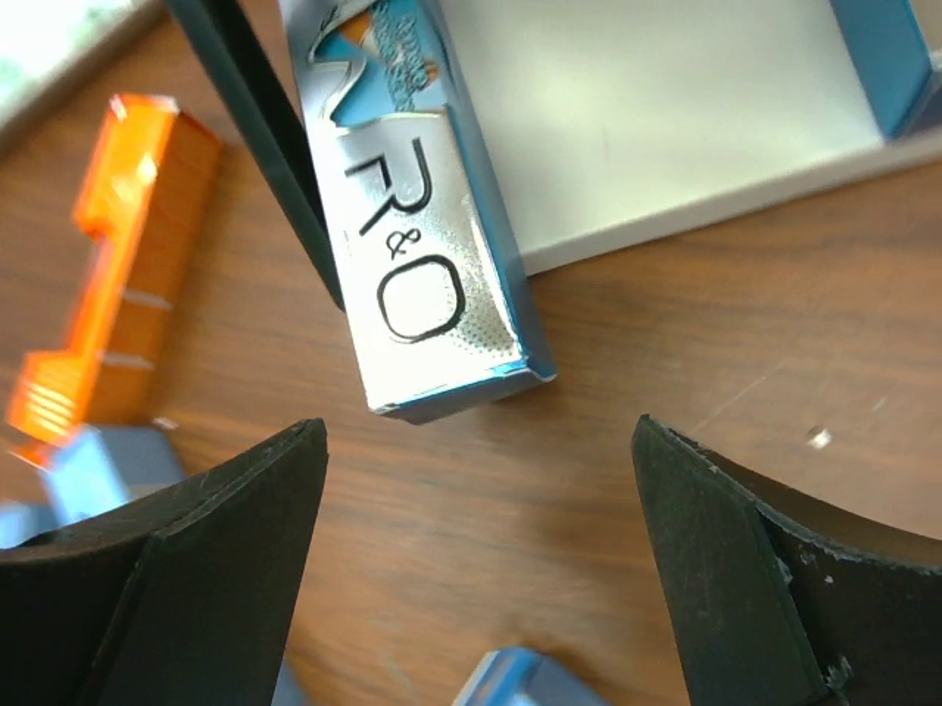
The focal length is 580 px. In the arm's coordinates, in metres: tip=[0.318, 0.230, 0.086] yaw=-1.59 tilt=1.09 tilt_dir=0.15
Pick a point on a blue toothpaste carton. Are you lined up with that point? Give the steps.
Blue toothpaste carton: pixel (446, 331)
Where the gripper would land, going straight down: (538, 444)
Gap right in the picture: about -0.011 m
Gap up in the picture: about 0.028 m
Picture right, in the arm's axes = (cos(yaw), sin(yaw)) = (cos(-1.59), sin(-1.59)) = (-0.019, -1.000)
Picture up, in the arm's axes = (-sin(yaw), cos(yaw)) = (1.000, -0.019)
Move = gap right * picture right + gap up * picture up = -0.011 * (-0.019, -1.000) + 0.028 * (1.000, -0.019) = (0.028, 0.010) m
New position = tip + move = (0.318, 0.230) + (0.028, 0.010) = (0.346, 0.240) m
Length of the move = sqrt(0.028^2 + 0.010^2) = 0.030 m
Lined up (within 0.02 m)? 0.030 >= 0.02, so no
